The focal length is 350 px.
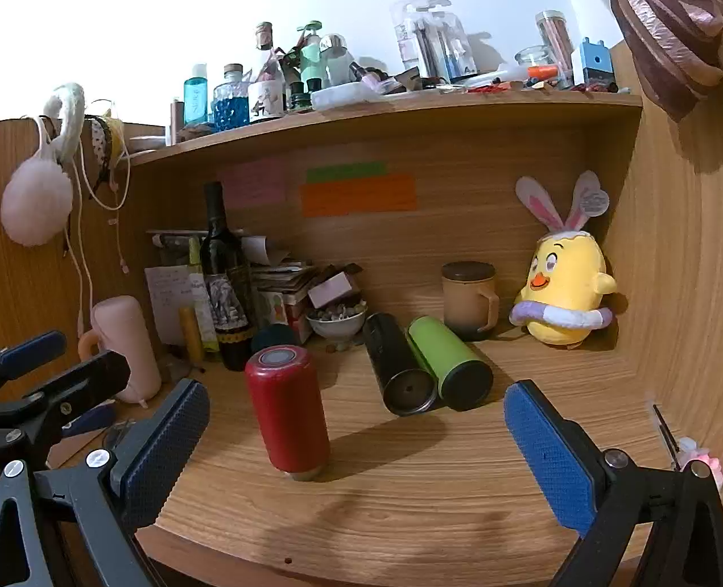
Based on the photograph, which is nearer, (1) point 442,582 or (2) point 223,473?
(1) point 442,582

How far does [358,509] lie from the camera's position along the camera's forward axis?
0.869 feet

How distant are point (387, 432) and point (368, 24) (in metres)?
0.668

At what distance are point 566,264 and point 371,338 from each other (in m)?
0.304

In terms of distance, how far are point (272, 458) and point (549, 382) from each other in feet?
1.154

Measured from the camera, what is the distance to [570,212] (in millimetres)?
495

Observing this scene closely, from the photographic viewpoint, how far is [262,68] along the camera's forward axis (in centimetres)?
40.3

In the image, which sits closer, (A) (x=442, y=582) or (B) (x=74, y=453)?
(A) (x=442, y=582)

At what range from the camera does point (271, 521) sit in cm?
25.2

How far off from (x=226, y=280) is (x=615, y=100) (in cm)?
57.9

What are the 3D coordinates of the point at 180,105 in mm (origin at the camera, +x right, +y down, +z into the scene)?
(-280, -290, 436)

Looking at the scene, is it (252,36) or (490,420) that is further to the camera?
(252,36)

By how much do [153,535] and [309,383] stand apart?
216mm

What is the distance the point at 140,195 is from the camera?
0.526m

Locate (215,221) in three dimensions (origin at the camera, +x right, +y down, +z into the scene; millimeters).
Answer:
(-216, -107, 483)

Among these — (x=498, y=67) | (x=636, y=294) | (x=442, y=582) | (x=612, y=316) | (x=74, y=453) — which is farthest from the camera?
(x=498, y=67)

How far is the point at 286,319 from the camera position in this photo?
0.573 metres

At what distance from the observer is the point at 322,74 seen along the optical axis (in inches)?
18.06

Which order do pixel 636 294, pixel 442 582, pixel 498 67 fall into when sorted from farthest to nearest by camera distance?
pixel 498 67, pixel 636 294, pixel 442 582

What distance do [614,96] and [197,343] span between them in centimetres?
72.2

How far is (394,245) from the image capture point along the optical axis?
0.625 meters

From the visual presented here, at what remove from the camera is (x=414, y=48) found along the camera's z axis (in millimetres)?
468

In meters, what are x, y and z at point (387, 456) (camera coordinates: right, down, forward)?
(0.027, 0.166, 0.330)
